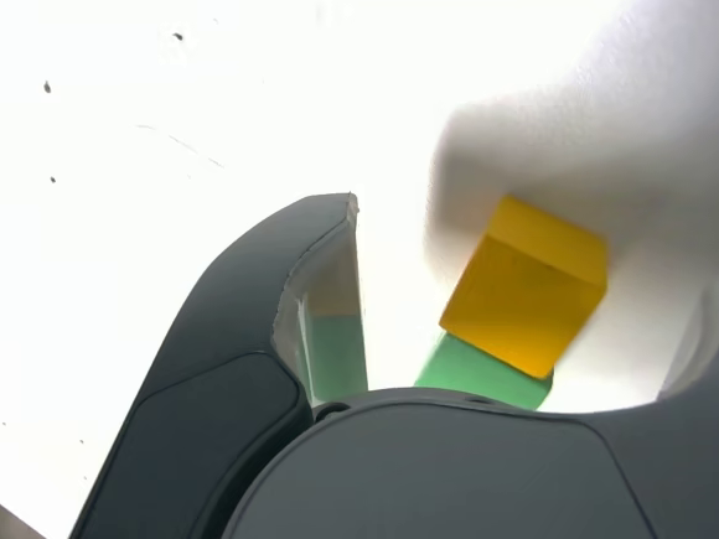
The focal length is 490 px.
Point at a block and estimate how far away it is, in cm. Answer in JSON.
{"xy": [456, 366], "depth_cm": 18.0}
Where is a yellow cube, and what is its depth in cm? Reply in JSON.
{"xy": [531, 288], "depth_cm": 15.3}
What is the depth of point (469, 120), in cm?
17.8
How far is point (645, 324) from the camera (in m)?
0.18
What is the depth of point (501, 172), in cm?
18.1
